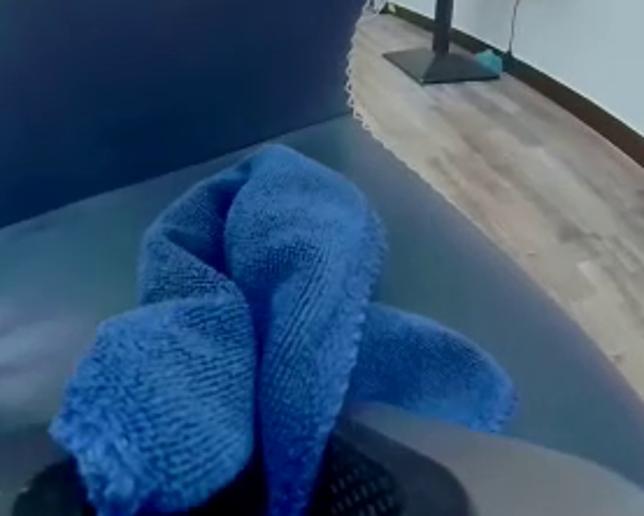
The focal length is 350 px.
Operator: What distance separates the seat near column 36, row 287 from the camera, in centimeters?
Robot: The depth is 14.1 cm.
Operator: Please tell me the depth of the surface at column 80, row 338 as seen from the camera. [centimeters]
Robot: 12.8 cm or so.
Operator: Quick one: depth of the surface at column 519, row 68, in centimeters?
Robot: It's roughly 135.0 cm from the lens.
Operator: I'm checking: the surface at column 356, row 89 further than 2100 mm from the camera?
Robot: no
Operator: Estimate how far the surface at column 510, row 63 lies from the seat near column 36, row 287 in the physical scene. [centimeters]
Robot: It's about 182.8 cm.
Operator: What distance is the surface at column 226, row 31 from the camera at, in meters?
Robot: Looks like 0.155 m.
